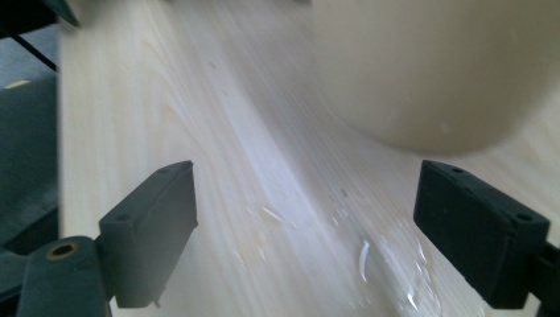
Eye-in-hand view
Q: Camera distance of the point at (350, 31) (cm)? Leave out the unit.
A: 12.8
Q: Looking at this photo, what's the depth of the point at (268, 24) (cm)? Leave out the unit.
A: 23.8
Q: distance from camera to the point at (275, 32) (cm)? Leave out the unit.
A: 23.1
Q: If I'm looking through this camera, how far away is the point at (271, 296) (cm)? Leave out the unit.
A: 12.8
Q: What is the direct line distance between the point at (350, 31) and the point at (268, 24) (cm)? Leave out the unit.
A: 12.9
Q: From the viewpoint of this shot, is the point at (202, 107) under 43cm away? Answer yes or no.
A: Yes
